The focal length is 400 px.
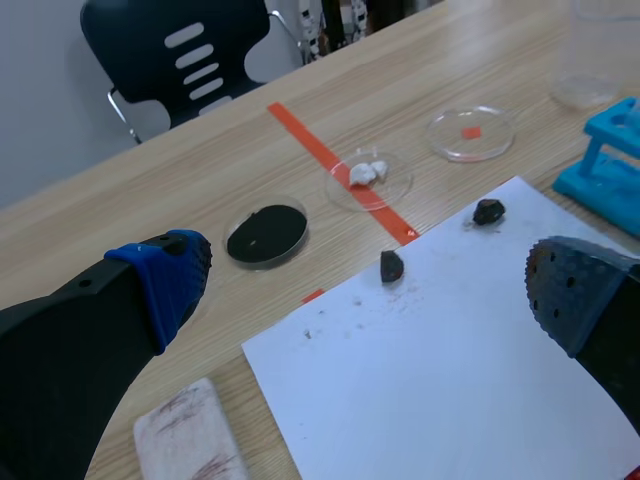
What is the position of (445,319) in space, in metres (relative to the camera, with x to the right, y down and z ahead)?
(0.092, 0.054, 0.294)

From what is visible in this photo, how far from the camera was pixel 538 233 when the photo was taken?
32.4 centimetres

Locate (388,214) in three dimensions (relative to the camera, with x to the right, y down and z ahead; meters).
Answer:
(0.062, -0.031, 0.372)

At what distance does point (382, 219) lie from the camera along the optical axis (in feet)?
1.215

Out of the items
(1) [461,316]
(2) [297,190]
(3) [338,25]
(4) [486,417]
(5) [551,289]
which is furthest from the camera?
(3) [338,25]

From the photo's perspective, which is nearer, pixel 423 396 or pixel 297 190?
pixel 423 396

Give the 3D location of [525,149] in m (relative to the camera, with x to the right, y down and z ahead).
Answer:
(0.202, -0.098, 0.391)

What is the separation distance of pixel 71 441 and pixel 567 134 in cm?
45.9

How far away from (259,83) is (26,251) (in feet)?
2.891

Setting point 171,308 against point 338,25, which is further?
point 338,25

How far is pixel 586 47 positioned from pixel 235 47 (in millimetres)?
907

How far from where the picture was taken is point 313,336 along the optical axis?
307 mm

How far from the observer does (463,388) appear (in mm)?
261

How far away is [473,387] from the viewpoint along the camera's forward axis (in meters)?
0.261

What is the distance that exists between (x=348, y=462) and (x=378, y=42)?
1.872ft

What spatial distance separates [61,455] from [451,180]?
374 millimetres

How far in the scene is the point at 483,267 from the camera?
31.5 centimetres

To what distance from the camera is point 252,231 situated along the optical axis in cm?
39.3

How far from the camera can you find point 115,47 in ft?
2.866

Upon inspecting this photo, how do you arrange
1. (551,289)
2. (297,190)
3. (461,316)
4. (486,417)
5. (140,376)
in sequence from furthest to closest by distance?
(297,190) → (140,376) → (461,316) → (486,417) → (551,289)

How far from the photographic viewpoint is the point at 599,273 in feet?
0.270

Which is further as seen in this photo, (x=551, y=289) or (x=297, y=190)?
(x=297, y=190)

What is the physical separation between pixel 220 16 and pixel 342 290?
0.943 m
